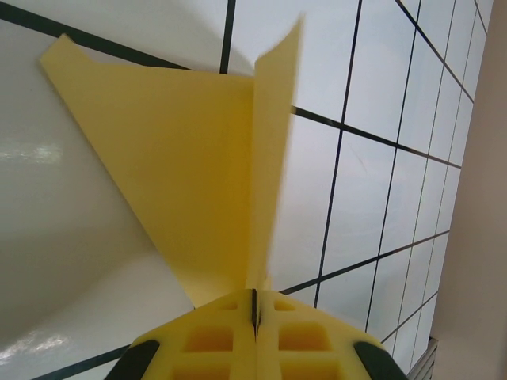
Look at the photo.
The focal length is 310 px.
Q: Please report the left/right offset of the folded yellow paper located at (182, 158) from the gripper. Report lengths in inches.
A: left 1.1 in
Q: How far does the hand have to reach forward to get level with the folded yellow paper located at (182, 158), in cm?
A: 3.8 cm
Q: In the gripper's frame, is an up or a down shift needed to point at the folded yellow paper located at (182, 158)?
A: up
